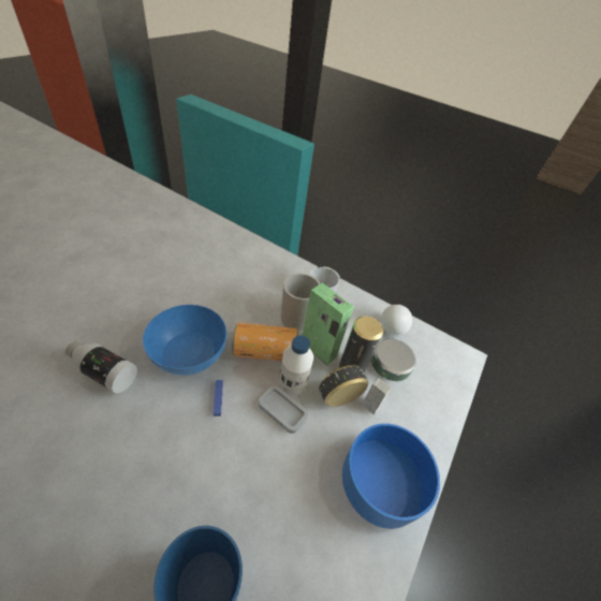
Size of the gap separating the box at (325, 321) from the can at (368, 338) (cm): 1.0
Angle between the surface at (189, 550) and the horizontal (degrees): 83
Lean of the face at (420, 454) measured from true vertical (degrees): 1
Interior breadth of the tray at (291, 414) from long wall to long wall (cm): 3.4
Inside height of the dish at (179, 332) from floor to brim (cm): 5.6
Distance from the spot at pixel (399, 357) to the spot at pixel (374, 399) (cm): 11.9
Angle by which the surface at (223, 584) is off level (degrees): 0
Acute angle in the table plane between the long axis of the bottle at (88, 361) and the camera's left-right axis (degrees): 27
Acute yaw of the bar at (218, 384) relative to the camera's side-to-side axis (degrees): 85
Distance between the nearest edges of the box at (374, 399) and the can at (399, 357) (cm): 5.8
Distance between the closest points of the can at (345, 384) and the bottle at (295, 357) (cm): 2.4
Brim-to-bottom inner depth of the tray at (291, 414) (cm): 0.8
